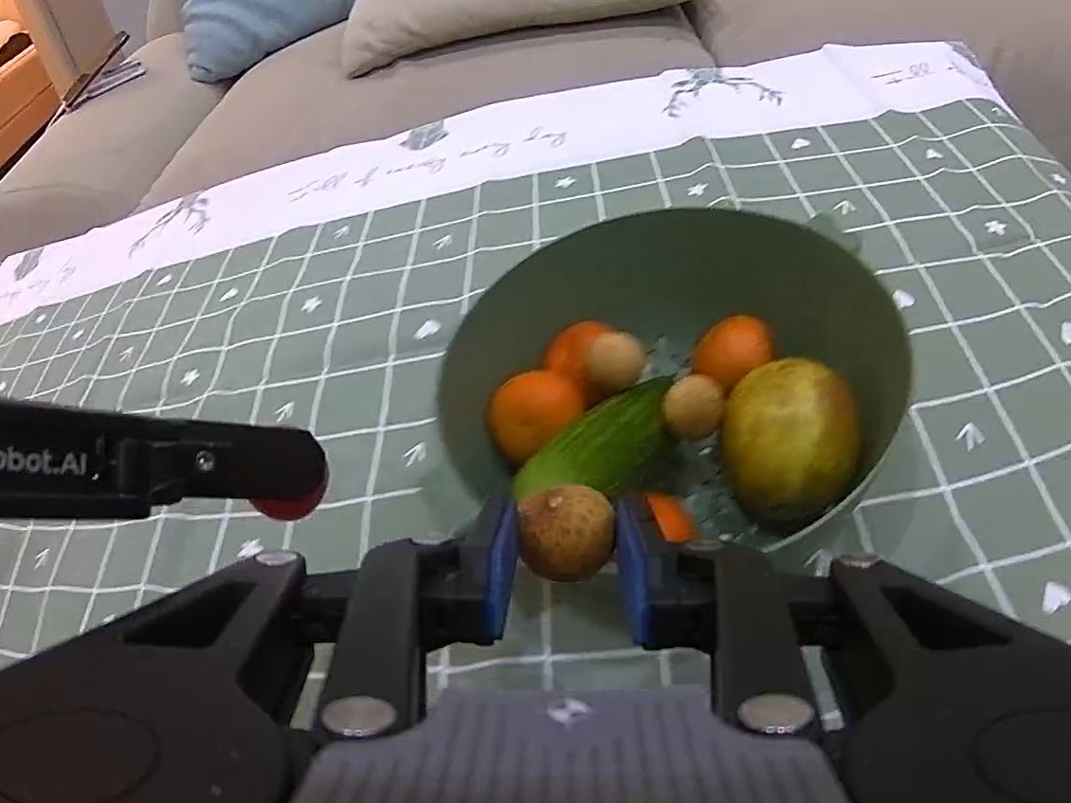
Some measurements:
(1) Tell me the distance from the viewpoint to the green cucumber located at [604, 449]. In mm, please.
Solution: 257 mm
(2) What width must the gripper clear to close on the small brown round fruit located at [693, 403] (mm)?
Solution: 26 mm
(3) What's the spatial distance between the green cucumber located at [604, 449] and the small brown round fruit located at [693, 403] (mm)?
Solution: 52 mm
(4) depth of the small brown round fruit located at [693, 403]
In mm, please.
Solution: 290 mm
